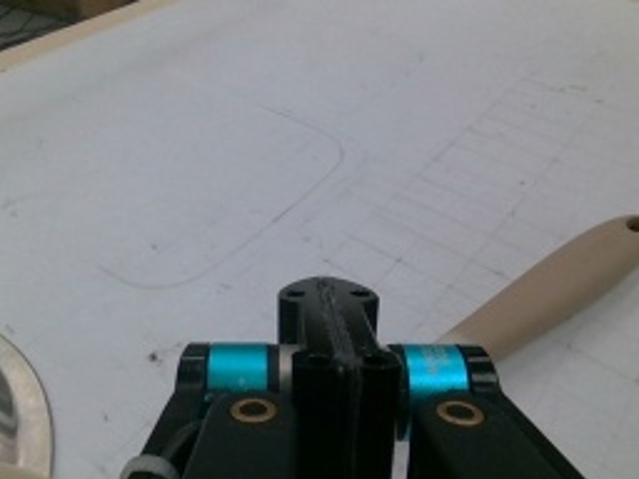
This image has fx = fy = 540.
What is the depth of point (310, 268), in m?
0.223
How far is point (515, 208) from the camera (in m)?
0.250
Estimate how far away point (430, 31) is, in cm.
39.0
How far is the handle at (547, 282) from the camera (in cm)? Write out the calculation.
Physical size ≈ 2.2 cm
Edge pixels: (535, 264), (570, 316)
Size in the image = √((570 - 535)² + (316 - 264)²) = 63 px
Distance = focal length × physical size / size in the image = 540 × 2.2 / 63 = 18.9 cm
